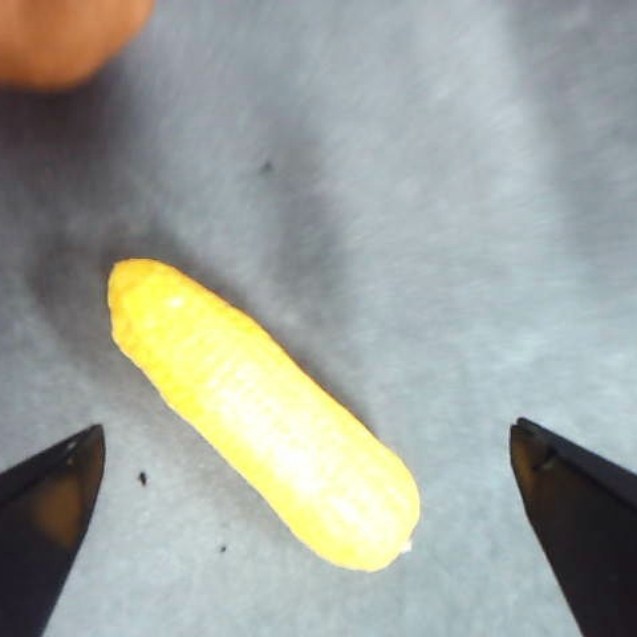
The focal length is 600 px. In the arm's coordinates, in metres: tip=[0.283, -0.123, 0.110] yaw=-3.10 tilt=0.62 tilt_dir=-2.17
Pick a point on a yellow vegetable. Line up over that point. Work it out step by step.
Yellow vegetable: pixel (267, 410)
Going straight down, the gripper lands at: (225, 442)
Error right in the picture ~ 0.011 m
Error up in the picture ~ 0.010 m
Picture right, in the arm's axes = (cos(yaw), sin(yaw)) = (cos(-3.10), sin(-3.10)) = (-0.999, -0.042)
Picture up, in the arm's axes = (-sin(yaw), cos(yaw)) = (0.042, -0.999)
Move = error right * picture right + error up * picture up = 0.011 * (-0.999, -0.042) + 0.010 * (0.042, -0.999) = (-0.011, -0.010) m
Target = tip + move = (0.283, -0.123) + (-0.011, -0.010) = (0.272, -0.133) m
Distance to move = sqrt((-0.011)**2 + (-0.010)**2) = 0.015 m
Lined up already (within 0.02 m)? 0.015 < 0.02, so yes
